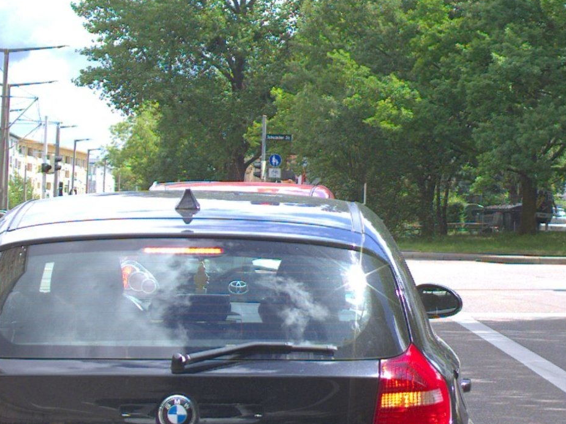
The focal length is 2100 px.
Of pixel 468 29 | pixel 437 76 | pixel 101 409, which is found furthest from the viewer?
pixel 437 76

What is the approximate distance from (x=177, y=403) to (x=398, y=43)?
66605 millimetres

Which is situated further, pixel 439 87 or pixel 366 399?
pixel 439 87

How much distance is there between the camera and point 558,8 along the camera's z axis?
5926 centimetres

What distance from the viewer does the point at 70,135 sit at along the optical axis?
6693 cm

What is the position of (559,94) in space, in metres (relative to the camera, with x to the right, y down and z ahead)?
(8.57, -3.62, 65.02)

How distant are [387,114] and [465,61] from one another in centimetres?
623

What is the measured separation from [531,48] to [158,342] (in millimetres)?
51100

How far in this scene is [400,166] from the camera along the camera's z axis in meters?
68.3

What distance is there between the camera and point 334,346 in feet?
19.3

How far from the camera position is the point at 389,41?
7153cm

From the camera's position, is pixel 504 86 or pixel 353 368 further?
pixel 504 86

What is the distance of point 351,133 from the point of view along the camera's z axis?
69.2 metres

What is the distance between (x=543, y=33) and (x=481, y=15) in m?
10.3

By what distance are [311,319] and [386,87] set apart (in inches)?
2322

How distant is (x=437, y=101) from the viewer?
6388 centimetres

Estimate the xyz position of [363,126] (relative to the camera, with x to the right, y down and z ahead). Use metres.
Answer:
(2.70, -2.83, 70.24)

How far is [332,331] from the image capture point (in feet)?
19.5

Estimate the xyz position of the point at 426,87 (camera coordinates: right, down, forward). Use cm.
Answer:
(443, -383, 6466)

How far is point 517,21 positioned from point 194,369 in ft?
181

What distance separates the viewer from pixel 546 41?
57.1 m

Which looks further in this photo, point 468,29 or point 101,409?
point 468,29

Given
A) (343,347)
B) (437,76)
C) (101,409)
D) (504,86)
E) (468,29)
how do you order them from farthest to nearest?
(437,76) > (468,29) > (504,86) > (343,347) > (101,409)
